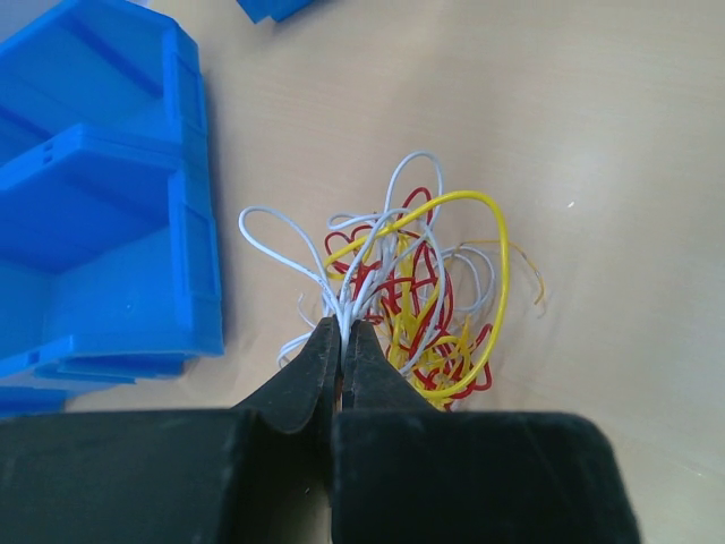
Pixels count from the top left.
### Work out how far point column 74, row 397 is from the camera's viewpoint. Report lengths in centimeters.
38.5 centimeters

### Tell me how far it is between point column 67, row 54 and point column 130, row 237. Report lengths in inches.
6.6 inches

